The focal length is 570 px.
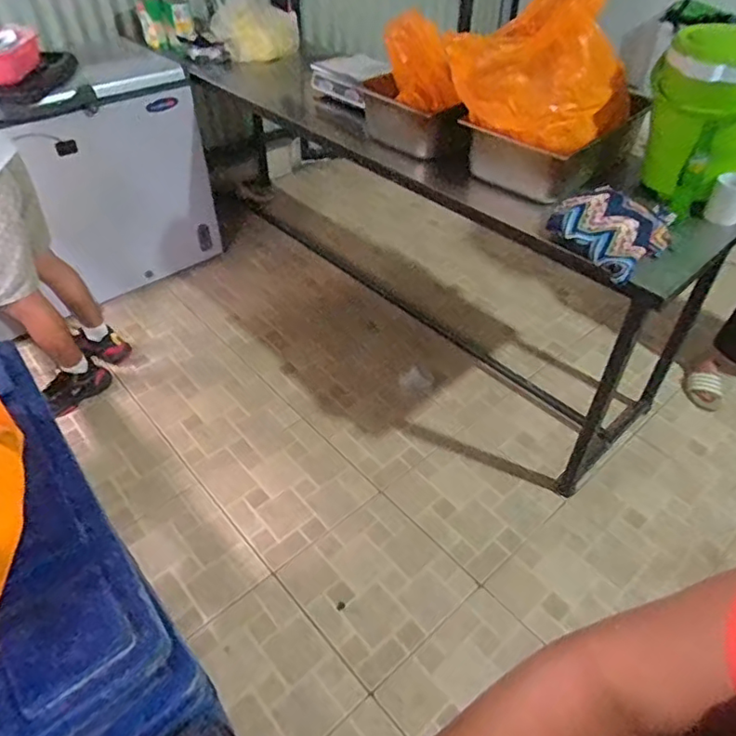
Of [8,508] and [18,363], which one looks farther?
[18,363]

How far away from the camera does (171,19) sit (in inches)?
80.84

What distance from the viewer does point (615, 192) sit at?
4.218ft

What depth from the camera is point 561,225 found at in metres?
1.248

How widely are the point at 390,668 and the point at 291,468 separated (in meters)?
0.635

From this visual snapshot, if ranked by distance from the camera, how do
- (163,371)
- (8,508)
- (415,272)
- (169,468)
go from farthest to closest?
1. (415,272)
2. (163,371)
3. (169,468)
4. (8,508)

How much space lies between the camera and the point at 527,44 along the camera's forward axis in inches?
46.10

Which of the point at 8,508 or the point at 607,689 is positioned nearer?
the point at 607,689

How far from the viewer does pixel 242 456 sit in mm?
1760

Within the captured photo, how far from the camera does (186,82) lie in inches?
77.05

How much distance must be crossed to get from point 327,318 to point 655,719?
1.931 meters

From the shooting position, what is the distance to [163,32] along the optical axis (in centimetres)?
210.8

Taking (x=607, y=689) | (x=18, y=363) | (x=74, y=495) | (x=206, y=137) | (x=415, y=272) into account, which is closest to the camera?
(x=607, y=689)

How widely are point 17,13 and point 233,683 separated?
233.0 cm

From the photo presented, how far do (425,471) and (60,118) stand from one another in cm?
162.1

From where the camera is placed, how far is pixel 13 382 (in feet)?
2.687

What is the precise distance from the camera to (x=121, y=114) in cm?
193.7

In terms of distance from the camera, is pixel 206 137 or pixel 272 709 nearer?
pixel 272 709

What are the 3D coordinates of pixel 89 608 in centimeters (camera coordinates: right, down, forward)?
(-28.5, 24.6, 58.4)

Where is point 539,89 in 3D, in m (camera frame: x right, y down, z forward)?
(0.379, -0.615, 1.241)

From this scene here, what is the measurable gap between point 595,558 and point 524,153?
1.081m

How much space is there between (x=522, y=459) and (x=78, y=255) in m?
1.729

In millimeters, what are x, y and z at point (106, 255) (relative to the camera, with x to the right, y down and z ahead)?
(-989, -427, 2147)
